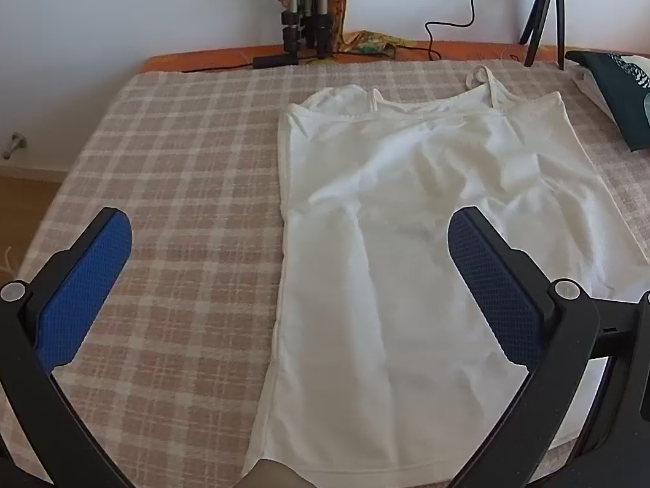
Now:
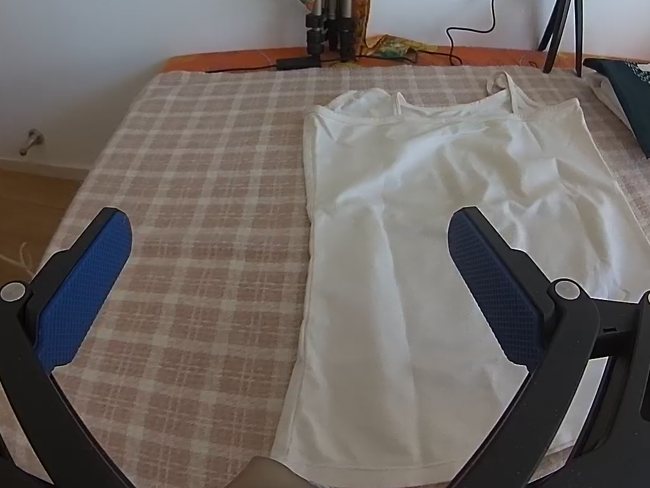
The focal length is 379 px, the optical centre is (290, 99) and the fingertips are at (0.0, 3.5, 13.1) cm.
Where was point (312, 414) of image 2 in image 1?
[286, 416]
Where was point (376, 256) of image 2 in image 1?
[351, 256]
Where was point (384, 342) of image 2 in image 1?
[358, 343]
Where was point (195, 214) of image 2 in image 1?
[169, 216]
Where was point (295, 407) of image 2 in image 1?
[269, 409]
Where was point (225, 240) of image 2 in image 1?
[198, 241]
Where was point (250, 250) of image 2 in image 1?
[224, 251]
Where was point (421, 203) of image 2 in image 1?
[397, 200]
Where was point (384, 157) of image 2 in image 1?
[359, 154]
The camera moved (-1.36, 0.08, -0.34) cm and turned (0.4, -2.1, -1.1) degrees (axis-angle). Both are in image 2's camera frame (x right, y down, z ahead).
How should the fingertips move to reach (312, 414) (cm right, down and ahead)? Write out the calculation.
Same point in image 1: (286, 416)
Lens distortion: too large to triangulate
Depth by eye ≈ 18.3 cm
Right of the camera ≈ 1.4 cm
Down from the camera ≈ 20.6 cm
Offset = (right, down, depth) - fingertips = (1.4, 20.6, 18.3) - (0.0, 3.5, 13.1) = (1.4, 17.1, 5.2) cm
Would closing now pinch that exact spot? no
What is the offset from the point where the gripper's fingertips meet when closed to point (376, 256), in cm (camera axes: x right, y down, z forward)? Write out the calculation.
Same point in image 1: (351, 256)
Lens distortion: too large to triangulate
Depth by eye ≈ 28.2 cm
Right of the camera ≈ 7.0 cm
Down from the camera ≈ 12.7 cm
Offset = (right, down, depth) - fingertips = (7.0, 12.7, 28.2) - (0.0, 3.5, 13.1) = (7.0, 9.2, 15.1) cm
Would closing now pinch that exact spot? no
